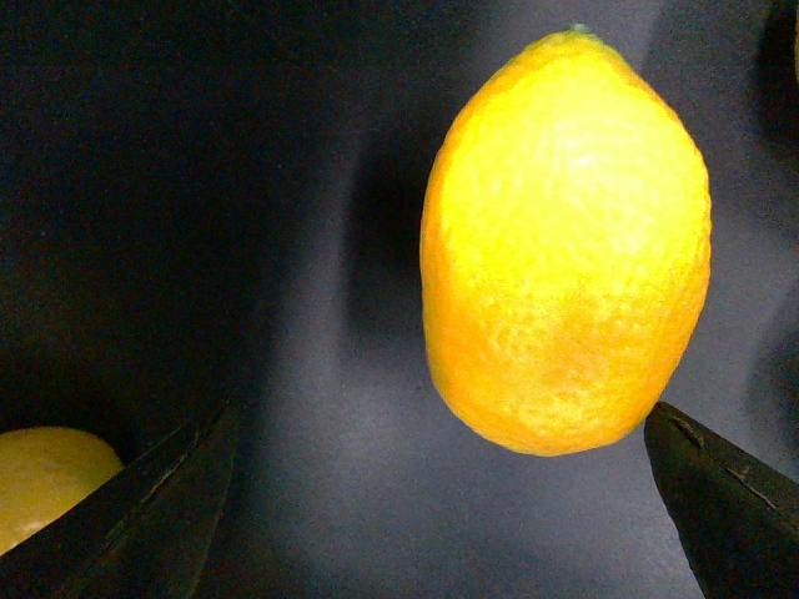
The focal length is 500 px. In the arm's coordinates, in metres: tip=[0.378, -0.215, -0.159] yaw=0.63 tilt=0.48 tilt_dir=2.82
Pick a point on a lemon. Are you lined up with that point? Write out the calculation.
Lemon: at (569, 243)
Going straight down, the gripper lands at: (439, 416)
Gap right in the image ≈ 0.022 m
Gap up in the image ≈ 0.036 m
Image right, in the arm's axes = (cos(yaw), sin(yaw)) = (cos(0.63), sin(0.63)) = (0.808, 0.589)
Image up, in the arm's axes = (-sin(yaw), cos(yaw)) = (-0.589, 0.808)
Move = gap right · image right + gap up · image up = 0.022 · (0.808, 0.589) + 0.036 · (-0.589, 0.808) = (-0.003, 0.042) m
Target = tip + move = (0.378, -0.215) + (-0.003, 0.042) = (0.375, -0.173) m
Distance to move = √((-0.003)² + 0.042²) = 0.042 m
Lined up (within 0.02 m)? 0.042 ≥ 0.02, so no
